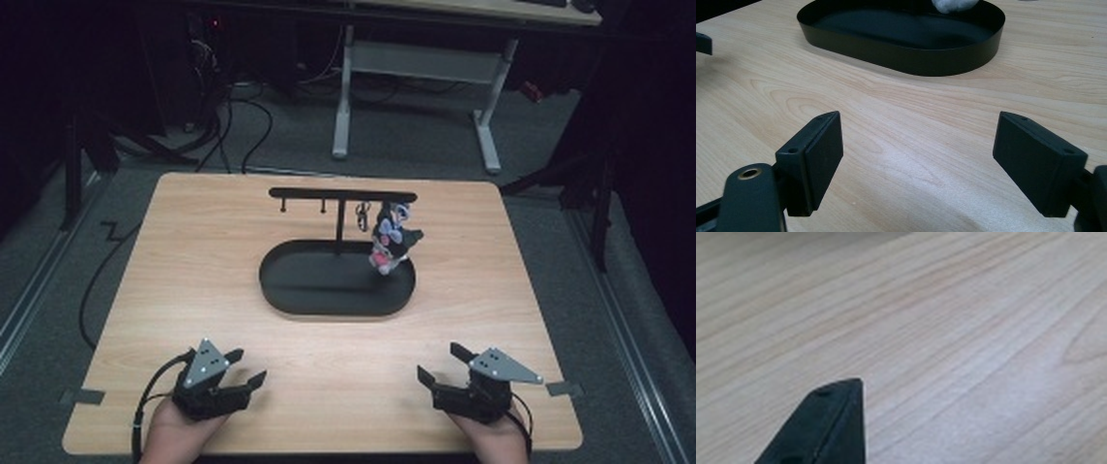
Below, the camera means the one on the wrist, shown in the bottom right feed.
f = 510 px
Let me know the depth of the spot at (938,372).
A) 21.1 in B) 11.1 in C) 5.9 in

C

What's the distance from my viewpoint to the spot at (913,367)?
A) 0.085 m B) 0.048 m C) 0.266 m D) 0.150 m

D

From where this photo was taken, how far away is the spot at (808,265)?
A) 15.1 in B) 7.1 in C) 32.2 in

B

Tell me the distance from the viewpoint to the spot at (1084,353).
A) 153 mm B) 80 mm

A

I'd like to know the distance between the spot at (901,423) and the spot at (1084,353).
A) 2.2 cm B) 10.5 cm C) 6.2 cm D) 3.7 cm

C

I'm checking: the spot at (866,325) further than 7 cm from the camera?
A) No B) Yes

B

